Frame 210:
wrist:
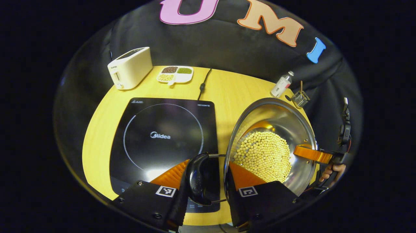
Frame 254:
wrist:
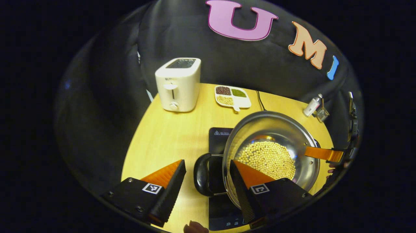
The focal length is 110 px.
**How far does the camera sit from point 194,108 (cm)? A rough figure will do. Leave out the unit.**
36

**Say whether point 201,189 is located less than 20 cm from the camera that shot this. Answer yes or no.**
yes

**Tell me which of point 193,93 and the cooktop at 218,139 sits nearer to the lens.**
cooktop at 218,139

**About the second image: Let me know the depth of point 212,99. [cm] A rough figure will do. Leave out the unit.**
40

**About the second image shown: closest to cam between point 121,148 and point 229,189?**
point 229,189

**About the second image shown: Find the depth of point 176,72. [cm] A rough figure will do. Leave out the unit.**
24

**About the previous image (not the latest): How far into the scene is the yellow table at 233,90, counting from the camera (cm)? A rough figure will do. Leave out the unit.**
42

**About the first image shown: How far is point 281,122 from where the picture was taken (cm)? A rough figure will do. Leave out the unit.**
20

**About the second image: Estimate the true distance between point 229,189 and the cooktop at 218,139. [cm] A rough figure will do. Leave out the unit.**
15

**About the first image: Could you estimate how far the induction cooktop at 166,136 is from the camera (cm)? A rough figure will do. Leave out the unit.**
22

